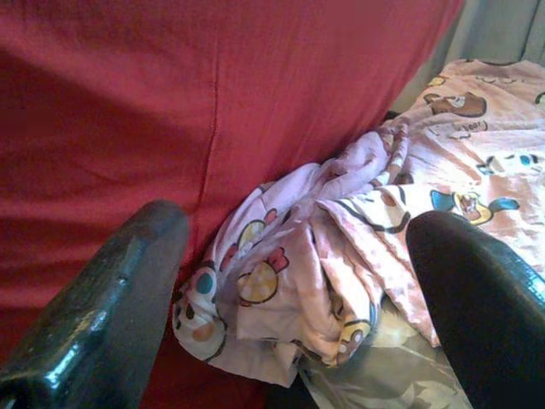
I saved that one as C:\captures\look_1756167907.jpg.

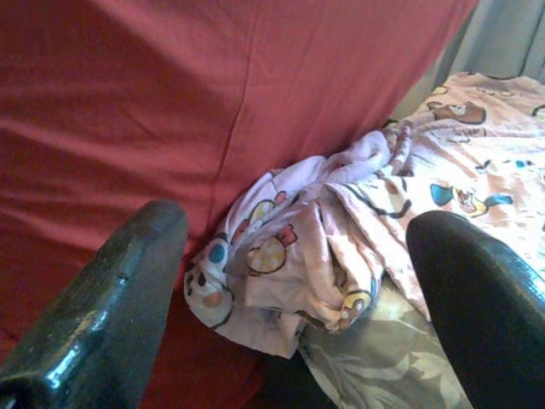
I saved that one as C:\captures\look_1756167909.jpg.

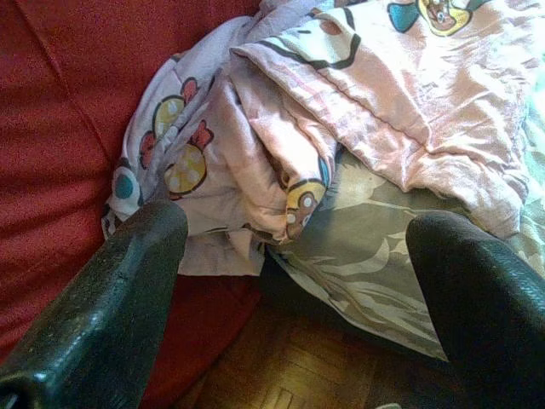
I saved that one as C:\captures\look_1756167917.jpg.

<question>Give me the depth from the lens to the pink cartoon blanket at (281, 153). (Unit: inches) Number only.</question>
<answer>13</answer>
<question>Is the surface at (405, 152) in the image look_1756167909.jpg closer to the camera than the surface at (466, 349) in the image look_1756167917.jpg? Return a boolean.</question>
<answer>False</answer>
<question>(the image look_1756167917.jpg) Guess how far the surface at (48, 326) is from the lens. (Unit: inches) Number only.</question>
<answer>2</answer>
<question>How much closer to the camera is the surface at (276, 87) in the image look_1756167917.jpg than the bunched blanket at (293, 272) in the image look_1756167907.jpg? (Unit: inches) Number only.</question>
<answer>3</answer>
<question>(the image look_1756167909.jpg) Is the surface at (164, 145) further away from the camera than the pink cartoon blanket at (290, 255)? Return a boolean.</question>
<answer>False</answer>
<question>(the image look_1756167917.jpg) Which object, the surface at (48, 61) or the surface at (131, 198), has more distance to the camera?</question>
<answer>surface at (131, 198)</answer>
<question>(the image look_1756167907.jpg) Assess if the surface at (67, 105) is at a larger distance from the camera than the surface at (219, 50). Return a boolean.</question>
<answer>False</answer>
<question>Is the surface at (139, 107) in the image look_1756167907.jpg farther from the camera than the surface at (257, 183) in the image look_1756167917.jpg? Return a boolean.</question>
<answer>False</answer>
